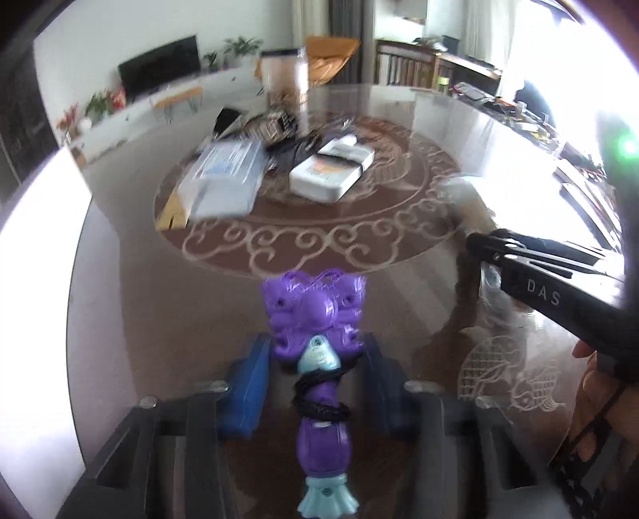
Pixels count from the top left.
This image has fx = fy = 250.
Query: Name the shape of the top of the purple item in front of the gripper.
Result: Butterfly-shaped
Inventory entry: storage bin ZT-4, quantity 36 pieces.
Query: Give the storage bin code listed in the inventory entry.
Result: ZT-4
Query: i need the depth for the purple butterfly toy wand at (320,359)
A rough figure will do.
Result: It's 10 cm away.
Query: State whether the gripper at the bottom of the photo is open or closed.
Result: Open
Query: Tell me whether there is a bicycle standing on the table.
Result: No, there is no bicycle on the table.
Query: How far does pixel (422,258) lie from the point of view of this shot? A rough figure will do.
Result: Estimated at 16 cm.
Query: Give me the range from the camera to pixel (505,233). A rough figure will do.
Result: It's roughly 14 cm from the lens.
